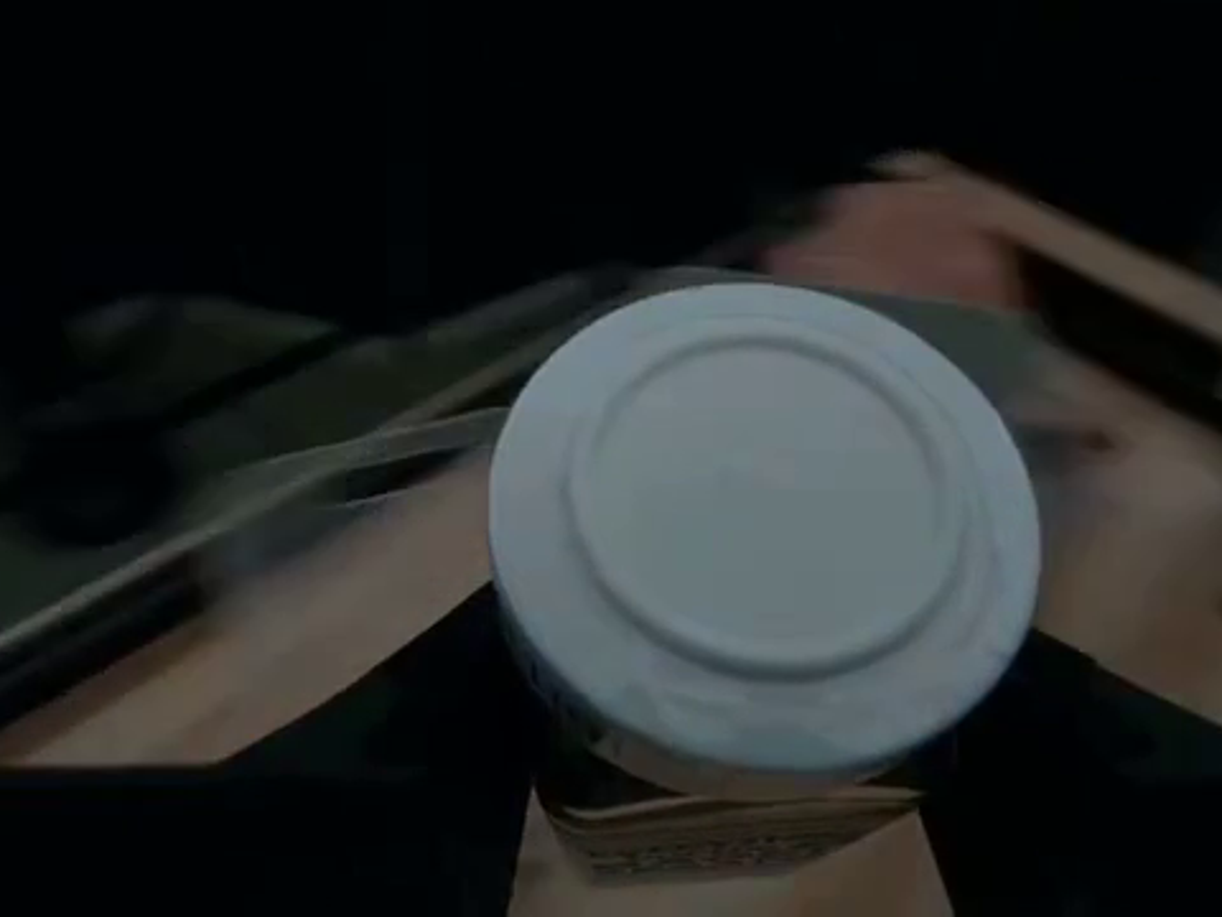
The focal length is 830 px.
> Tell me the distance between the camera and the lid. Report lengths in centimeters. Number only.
6.9
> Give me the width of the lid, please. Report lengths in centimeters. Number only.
4.7
